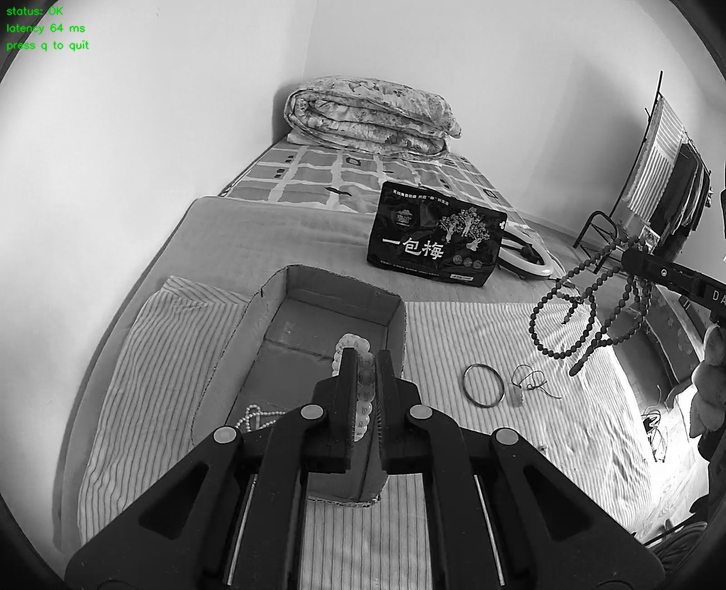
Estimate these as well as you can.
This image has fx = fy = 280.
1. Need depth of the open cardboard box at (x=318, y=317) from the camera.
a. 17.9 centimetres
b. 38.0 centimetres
b.
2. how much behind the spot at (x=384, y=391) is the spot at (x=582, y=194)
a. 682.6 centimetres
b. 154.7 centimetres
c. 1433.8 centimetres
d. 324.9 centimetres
b.
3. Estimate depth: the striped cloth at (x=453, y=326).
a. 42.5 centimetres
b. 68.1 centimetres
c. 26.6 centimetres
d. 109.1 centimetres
a.
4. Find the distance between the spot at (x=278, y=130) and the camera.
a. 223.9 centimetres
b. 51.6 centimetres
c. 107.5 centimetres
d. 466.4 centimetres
c.
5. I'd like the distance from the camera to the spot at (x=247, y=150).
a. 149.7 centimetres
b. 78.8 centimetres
b.
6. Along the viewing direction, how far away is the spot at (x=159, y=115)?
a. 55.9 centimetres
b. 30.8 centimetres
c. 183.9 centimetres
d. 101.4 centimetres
b.
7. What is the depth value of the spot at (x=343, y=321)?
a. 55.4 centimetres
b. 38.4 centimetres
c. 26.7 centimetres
b.
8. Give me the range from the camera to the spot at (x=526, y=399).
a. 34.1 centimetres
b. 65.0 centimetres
a.
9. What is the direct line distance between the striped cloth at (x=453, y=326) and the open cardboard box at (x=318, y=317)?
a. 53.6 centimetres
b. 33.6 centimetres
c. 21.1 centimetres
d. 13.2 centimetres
c.
